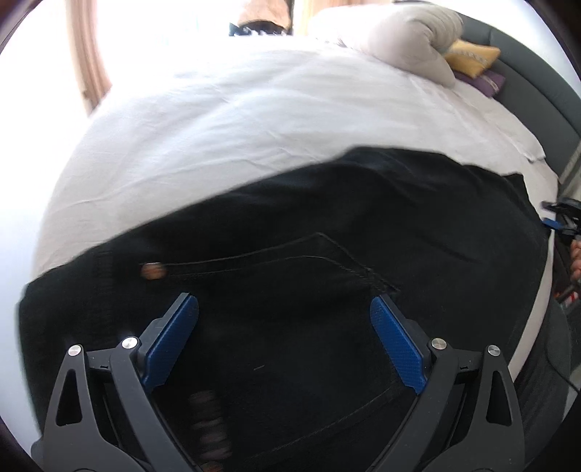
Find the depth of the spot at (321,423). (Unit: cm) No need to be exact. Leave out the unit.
9
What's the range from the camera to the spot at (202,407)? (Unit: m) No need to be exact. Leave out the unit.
0.09
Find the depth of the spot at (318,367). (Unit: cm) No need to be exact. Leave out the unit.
12
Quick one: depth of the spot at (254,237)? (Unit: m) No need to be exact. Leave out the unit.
0.15
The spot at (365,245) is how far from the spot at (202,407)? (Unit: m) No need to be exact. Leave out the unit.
0.16
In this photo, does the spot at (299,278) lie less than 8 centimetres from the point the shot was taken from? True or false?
false
